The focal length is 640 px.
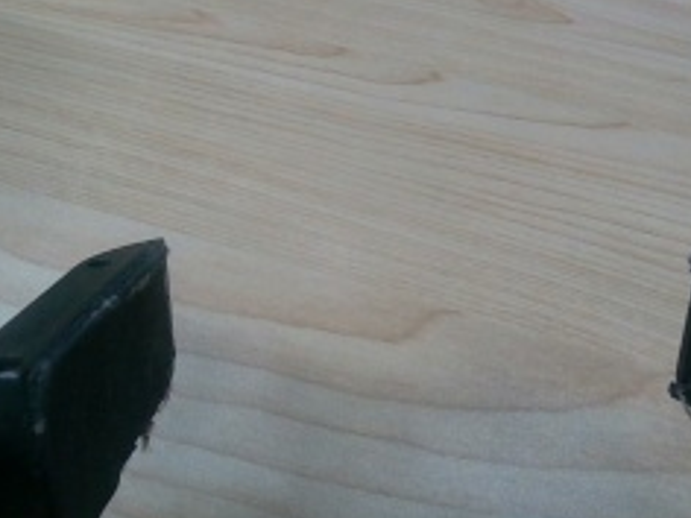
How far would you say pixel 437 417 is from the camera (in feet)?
0.436

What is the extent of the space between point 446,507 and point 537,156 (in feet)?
0.370

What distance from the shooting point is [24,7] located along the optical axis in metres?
0.205

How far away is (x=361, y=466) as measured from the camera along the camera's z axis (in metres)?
0.124

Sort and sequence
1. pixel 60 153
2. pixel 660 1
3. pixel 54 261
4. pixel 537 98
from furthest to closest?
pixel 660 1 → pixel 537 98 → pixel 60 153 → pixel 54 261

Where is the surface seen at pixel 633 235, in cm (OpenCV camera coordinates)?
(8.1, -0.7, 17.5)

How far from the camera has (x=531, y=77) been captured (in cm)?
21.8

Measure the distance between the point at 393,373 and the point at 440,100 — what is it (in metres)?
0.101

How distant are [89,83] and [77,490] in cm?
14.5

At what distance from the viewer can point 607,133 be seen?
0.203m

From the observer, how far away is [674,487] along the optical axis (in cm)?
12.9

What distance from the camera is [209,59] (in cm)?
20.0

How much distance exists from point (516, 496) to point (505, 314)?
0.143ft

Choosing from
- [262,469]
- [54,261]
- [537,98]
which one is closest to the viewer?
[262,469]

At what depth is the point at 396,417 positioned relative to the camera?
0.132 meters

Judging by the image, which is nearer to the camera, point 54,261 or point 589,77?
point 54,261

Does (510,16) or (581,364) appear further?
(510,16)

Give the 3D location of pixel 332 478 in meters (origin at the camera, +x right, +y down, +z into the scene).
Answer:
(-0.002, 0.042, 0.122)

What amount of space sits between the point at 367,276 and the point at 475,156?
59mm

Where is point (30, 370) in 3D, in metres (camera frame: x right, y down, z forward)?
(-0.031, 0.011, 0.064)

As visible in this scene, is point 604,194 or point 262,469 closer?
point 262,469

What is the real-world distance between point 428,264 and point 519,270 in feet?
0.078

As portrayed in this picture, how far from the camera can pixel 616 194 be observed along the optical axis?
7.29 inches
